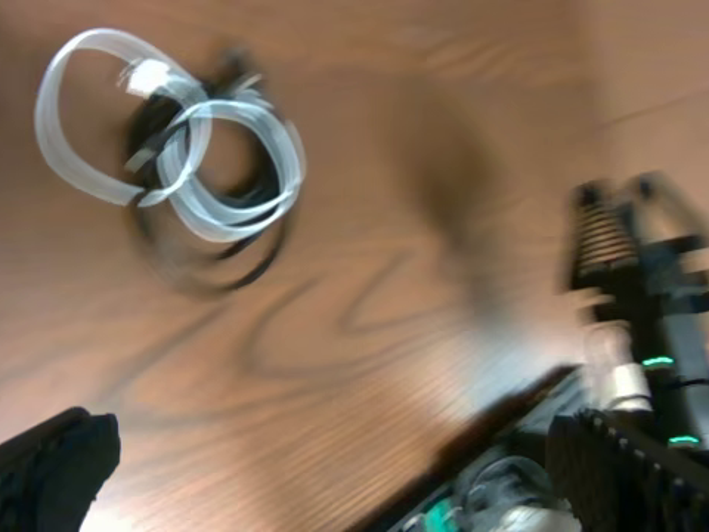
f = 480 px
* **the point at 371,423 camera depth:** 40.9 centimeters.
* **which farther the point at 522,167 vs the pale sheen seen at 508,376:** The point at 522,167.
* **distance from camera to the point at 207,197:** 33.5 centimeters.
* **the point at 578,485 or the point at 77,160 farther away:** The point at 77,160.
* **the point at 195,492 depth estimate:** 30.2 centimeters.
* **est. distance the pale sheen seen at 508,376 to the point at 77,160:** 48.2 centimeters.
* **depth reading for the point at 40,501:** 7.6 centimeters.
